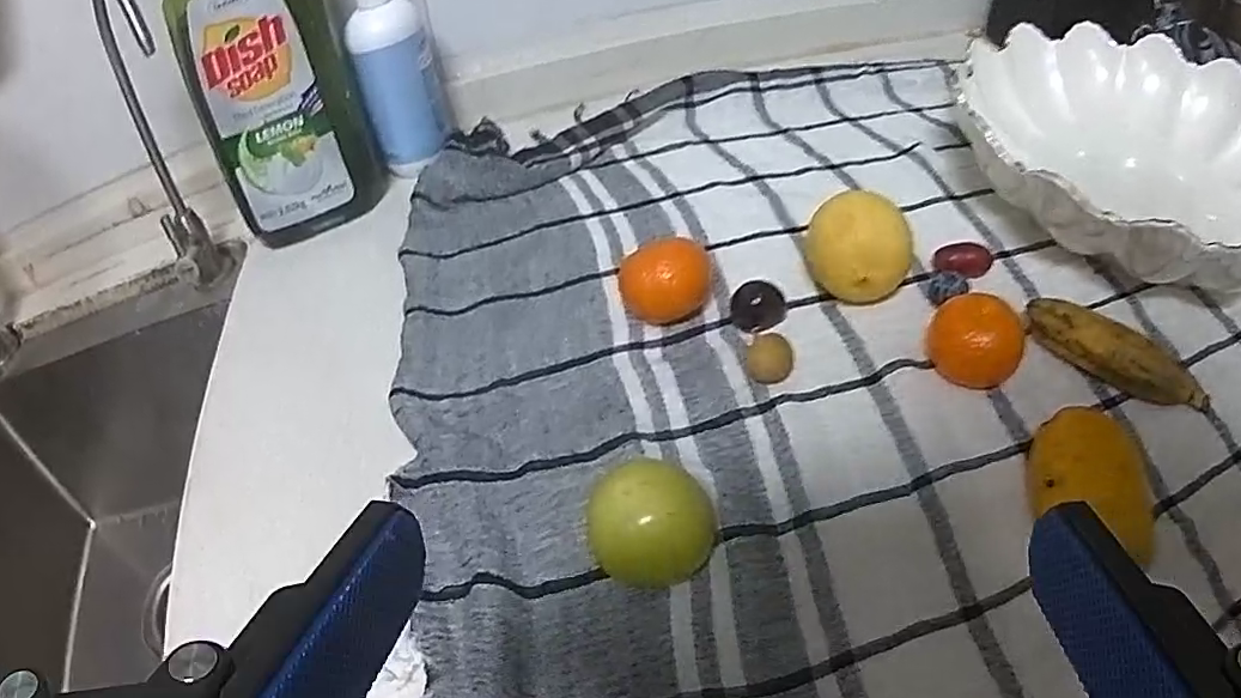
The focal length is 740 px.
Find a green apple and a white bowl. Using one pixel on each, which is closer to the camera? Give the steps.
Green apple: pixel (651, 519), depth ≈ 25.2 cm
White bowl: pixel (1150, 162), depth ≈ 47.0 cm
Depths: 25.2 < 47.0
Closer: green apple
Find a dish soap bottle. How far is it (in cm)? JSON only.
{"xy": [266, 70], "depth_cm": 39.3}
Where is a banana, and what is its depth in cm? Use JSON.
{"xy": [1090, 340], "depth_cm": 32.0}
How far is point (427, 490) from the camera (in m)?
0.31
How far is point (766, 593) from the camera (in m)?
0.26
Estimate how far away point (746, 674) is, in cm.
23.9
